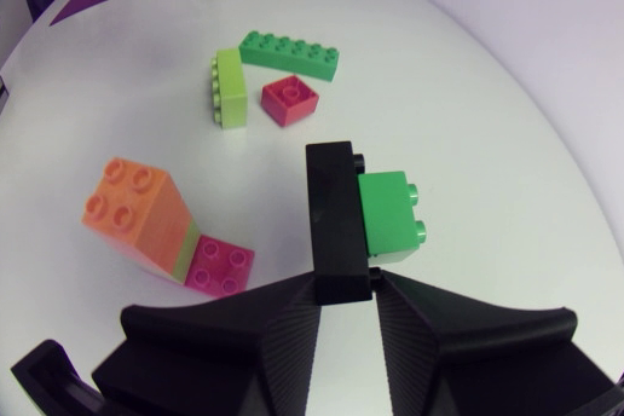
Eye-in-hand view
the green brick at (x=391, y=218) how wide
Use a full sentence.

Edge to edge, the green brick at (x=391, y=218) spans 0.022 meters.

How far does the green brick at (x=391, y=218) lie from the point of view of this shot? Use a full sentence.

The z-distance from the camera to the green brick at (x=391, y=218) is 0.116 meters.

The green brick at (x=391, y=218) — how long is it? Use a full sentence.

In the real world, the longest dimension of the green brick at (x=391, y=218) is about 0.036 meters.

